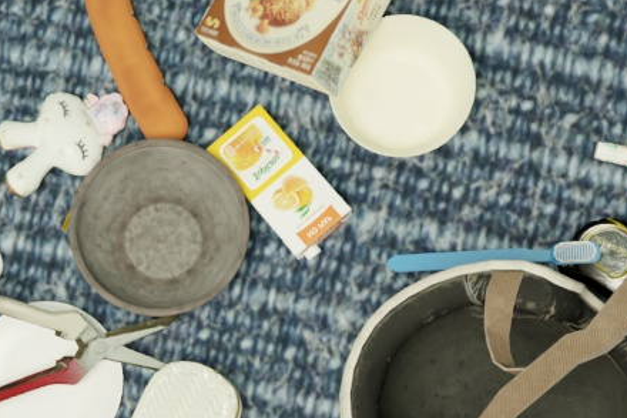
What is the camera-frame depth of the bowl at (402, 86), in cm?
106.8
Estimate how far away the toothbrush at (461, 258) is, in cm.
105.0
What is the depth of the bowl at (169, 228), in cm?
108.0
